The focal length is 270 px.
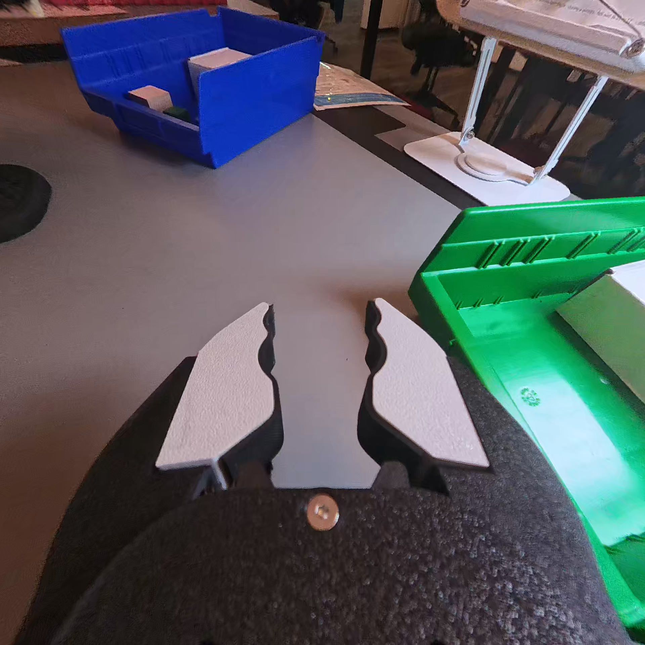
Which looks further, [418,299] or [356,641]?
[418,299]

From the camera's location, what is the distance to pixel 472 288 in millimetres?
240

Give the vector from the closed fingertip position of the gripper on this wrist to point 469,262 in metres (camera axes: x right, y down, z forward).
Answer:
(0.118, -0.040, 0.072)

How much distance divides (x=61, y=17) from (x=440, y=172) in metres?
0.757

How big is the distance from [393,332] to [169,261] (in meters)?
0.250

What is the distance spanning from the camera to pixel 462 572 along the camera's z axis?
4.3 cm

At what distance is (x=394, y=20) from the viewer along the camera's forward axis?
3987 mm

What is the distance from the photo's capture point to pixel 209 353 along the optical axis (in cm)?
9.4

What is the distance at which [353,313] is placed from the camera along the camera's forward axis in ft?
0.824

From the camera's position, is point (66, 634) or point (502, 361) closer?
point (66, 634)

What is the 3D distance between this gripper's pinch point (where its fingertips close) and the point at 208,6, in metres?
0.986

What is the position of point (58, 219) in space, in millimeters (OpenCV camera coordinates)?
(-280, -110, 288)

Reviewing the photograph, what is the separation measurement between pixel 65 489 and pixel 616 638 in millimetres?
235

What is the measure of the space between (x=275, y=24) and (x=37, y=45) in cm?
49.2

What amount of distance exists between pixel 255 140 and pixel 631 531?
1.818ft

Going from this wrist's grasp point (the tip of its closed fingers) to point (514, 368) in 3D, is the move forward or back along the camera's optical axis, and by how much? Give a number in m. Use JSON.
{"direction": "forward", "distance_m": 0.085}

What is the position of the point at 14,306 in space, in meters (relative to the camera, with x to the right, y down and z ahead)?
(-0.256, -0.013, 0.225)

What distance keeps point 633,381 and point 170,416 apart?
1.097ft

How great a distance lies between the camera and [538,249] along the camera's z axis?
0.719ft

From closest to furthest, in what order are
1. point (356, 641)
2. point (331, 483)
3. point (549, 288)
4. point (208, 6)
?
point (356, 641) → point (331, 483) → point (549, 288) → point (208, 6)

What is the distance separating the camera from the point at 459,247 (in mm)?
199

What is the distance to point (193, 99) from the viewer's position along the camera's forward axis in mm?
483

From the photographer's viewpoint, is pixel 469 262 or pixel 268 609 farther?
pixel 469 262

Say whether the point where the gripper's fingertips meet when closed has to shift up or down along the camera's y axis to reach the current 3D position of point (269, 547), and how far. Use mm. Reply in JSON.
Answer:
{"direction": "down", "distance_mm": 46}

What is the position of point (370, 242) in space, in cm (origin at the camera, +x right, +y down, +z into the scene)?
(5.5, -9.2, 31.0)

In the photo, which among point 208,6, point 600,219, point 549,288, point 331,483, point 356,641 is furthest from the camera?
point 208,6

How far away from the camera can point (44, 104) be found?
1.400ft
